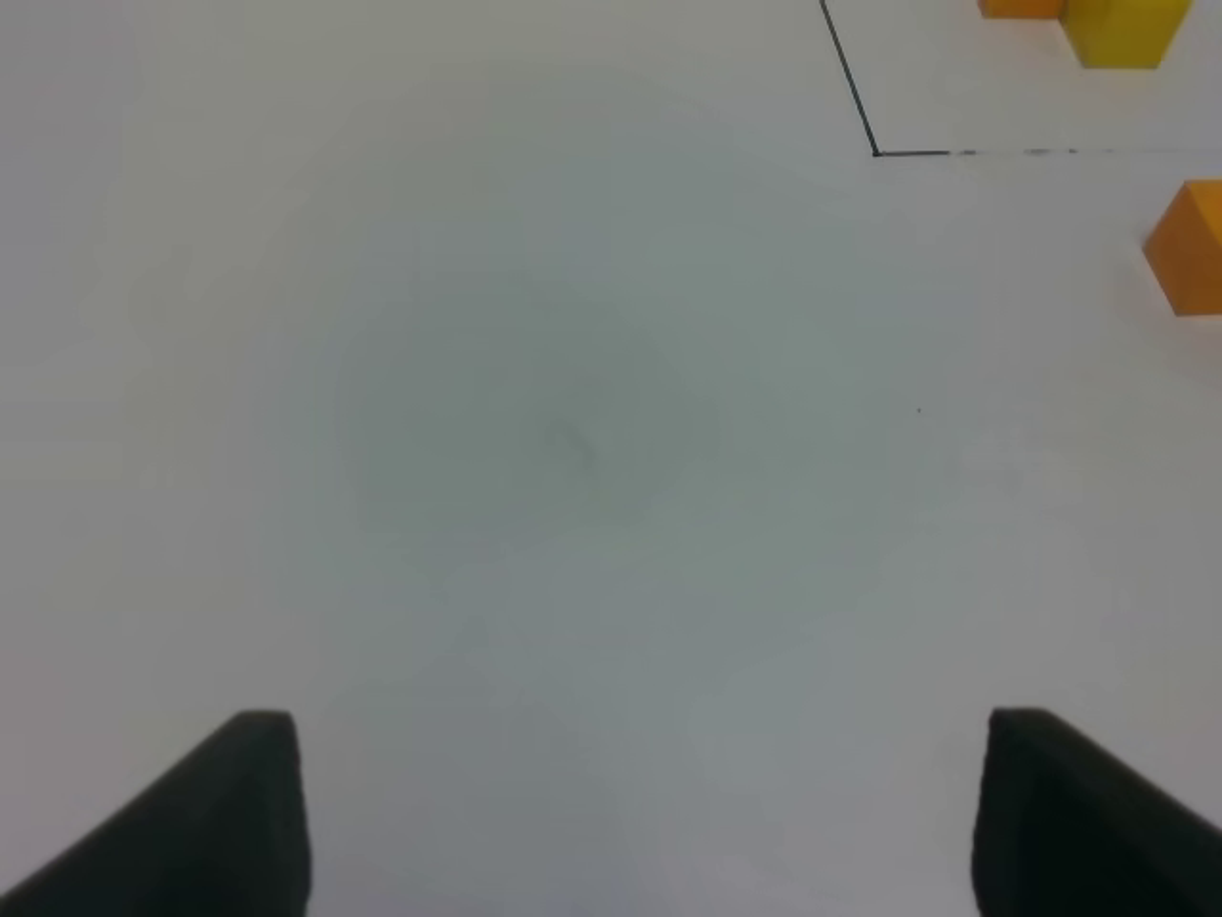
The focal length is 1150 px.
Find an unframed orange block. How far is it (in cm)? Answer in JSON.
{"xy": [1188, 247], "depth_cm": 46.7}
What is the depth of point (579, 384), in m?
0.426
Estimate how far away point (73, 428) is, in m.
0.396
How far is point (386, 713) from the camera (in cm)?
34.6
